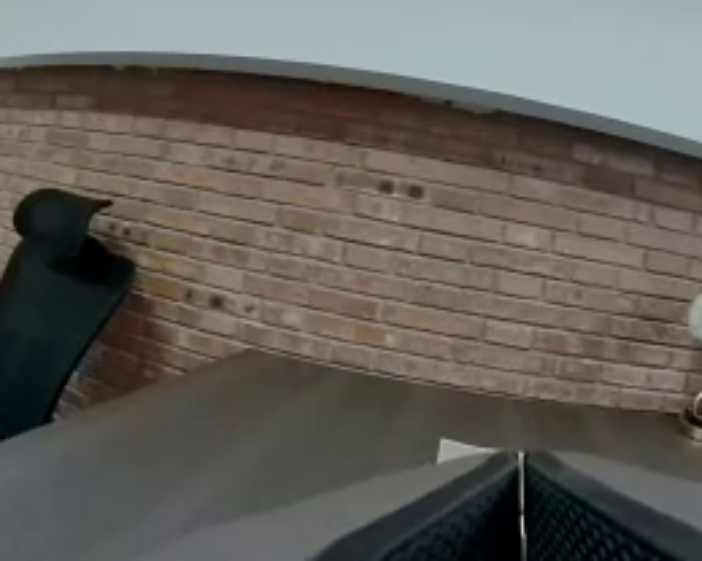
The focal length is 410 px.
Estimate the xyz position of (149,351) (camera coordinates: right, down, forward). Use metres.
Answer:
(-0.569, 0.196, 1.196)

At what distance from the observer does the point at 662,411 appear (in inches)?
31.12

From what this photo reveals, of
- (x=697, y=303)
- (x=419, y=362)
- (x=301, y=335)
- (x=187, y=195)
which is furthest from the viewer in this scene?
(x=187, y=195)

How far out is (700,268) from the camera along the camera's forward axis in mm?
749

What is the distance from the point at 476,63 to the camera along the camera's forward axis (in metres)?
0.779

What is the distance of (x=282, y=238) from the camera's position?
1.064 metres

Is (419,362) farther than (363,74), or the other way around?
(419,362)

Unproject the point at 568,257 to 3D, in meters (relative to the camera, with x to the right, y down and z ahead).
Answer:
(0.496, -0.052, 0.854)

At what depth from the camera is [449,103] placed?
3.050 feet

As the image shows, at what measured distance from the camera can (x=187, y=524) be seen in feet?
1.335

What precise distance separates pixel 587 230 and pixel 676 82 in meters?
0.416

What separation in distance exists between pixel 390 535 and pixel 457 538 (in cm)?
1.9

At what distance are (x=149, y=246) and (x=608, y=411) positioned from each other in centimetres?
127.8

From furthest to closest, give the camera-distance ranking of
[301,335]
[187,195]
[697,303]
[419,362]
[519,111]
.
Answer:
[187,195]
[301,335]
[419,362]
[519,111]
[697,303]

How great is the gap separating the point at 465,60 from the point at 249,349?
2.773ft

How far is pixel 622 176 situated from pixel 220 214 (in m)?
1.027

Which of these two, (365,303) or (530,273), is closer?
(530,273)

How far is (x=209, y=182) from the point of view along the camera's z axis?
1128 mm

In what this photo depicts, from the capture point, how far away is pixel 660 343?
2.585 ft

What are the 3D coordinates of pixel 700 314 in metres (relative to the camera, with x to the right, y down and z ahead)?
(0.692, 0.082, 0.619)

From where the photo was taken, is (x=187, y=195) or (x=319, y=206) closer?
(x=319, y=206)

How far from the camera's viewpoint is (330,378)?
3.057 ft

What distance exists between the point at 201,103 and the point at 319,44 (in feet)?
1.392
